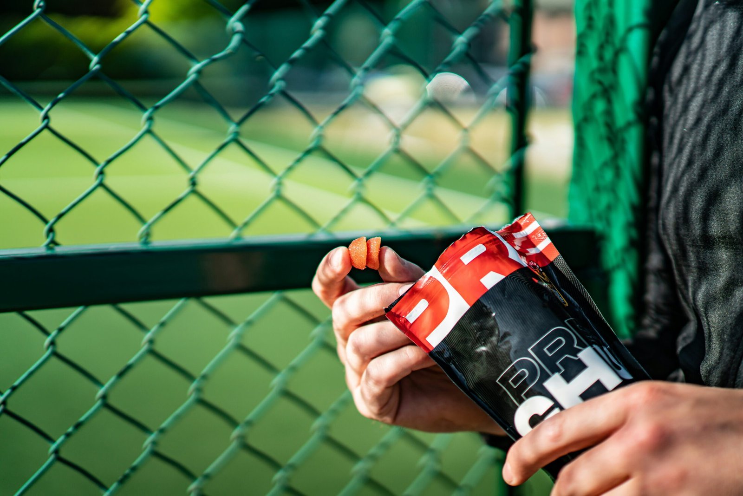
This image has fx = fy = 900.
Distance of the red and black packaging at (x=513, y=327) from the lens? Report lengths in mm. around 448 millimeters
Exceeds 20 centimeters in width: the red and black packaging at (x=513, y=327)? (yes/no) no
